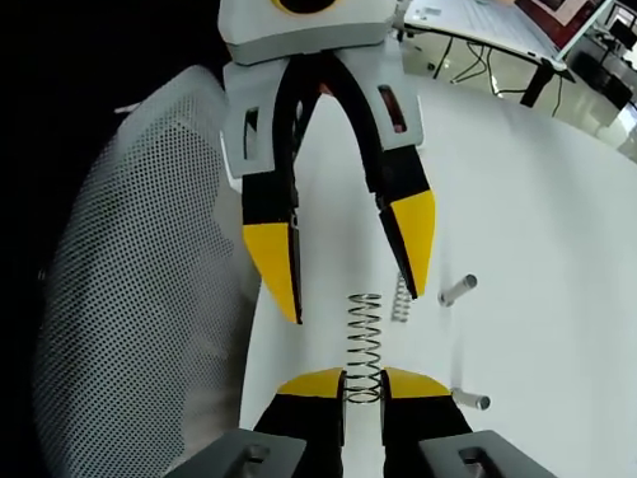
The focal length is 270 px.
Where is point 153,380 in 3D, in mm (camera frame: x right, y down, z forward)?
(-134, 106, 160)

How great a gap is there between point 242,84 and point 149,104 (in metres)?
0.116

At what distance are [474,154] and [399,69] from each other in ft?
0.924

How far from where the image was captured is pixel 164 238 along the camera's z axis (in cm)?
19.1

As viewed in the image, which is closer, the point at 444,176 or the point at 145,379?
the point at 145,379

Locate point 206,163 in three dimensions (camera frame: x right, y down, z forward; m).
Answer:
(-0.103, -0.069, 0.224)

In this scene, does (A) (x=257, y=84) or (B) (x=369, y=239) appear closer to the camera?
(A) (x=257, y=84)

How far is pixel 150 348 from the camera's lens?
0.166 metres

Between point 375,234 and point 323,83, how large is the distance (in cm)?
17.5

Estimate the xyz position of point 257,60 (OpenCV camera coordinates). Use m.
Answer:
(-0.032, -0.085, 0.107)

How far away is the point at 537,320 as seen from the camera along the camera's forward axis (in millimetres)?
211

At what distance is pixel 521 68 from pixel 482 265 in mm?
3234

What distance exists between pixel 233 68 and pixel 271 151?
0.173ft

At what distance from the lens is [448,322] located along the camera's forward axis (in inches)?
8.88

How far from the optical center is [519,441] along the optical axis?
0.504 ft

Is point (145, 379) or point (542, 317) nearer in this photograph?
point (145, 379)

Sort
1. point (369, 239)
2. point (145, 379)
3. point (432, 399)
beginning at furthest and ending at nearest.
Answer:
1. point (369, 239)
2. point (145, 379)
3. point (432, 399)

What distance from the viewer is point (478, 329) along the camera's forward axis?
0.715ft

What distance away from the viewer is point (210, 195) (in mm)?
232

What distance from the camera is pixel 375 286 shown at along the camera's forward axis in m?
0.249

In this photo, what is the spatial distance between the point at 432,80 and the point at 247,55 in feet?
1.482

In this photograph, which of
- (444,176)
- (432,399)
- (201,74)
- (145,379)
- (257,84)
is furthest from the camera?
(444,176)

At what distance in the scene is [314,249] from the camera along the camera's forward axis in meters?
0.273
